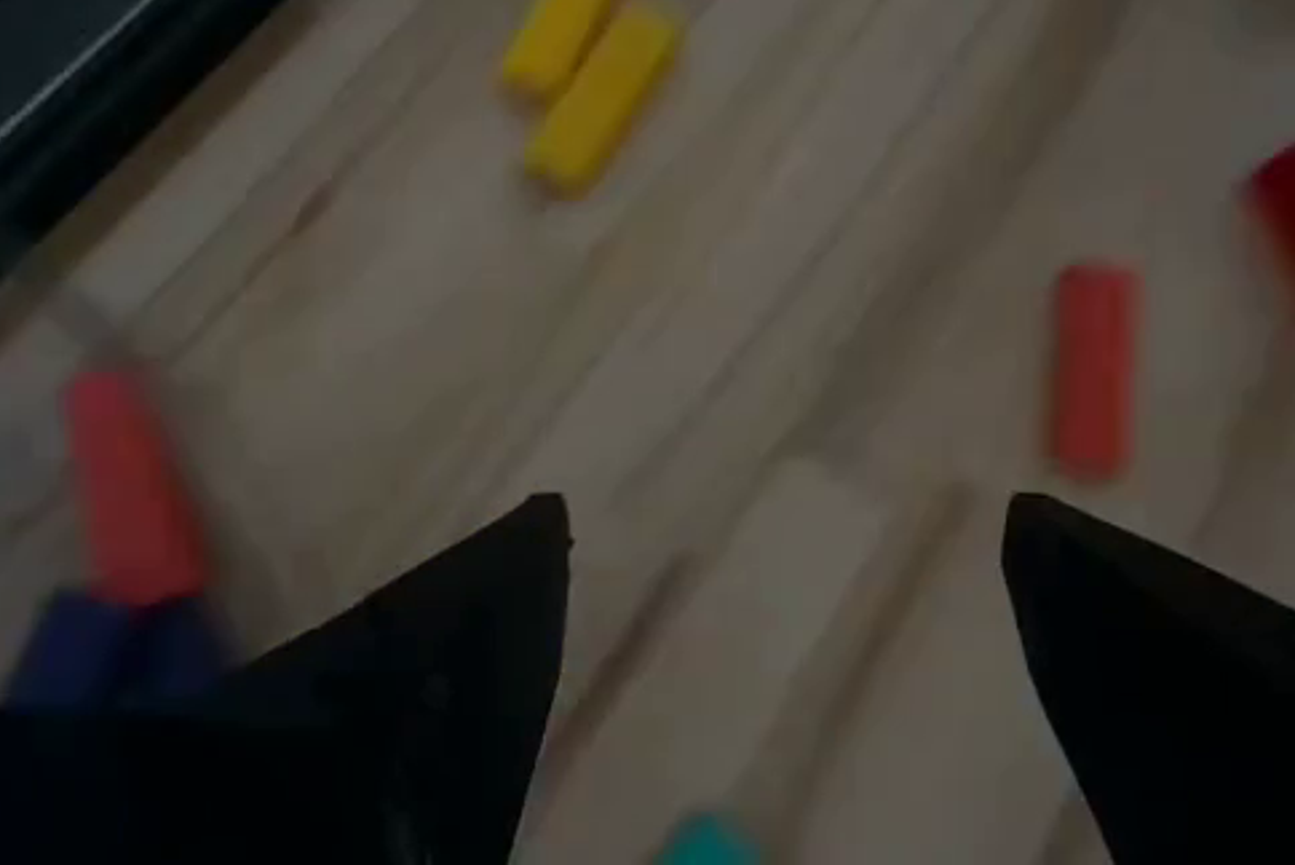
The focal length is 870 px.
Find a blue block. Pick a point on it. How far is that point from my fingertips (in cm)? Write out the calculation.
Where the fingertips would meet: pixel (803, 542), depth: about 11.0 cm
Blue block: pixel (70, 662), depth: about 22.9 cm
Forward = object depth - fingertip depth = 22.9 - 11.0 = 11.9 cm
Right of the fingertips: about -18.4 cm
Down from the fingertips: about 5.4 cm
Total distance = sqrt(forward^2 + right^2 + down^2) = sqrt(11.9^2 + (-18.4)^2 + 5.4^2) = 22.6 cm
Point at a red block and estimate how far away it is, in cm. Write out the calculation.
Position in the image: (1095, 287)
Edges: (1091, 478), (1096, 264)
Apparent size = sqrt((1096 - 1091)^2 + (478 - 264)^2) = 214 px
True size: about 7.8 cm
Distance from the camera = focal length * true size / apparent size = 870 * 7.8 / 214 = 31.7 cm
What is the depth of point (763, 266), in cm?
31.5
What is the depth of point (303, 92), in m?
0.316
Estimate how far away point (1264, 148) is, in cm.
35.0
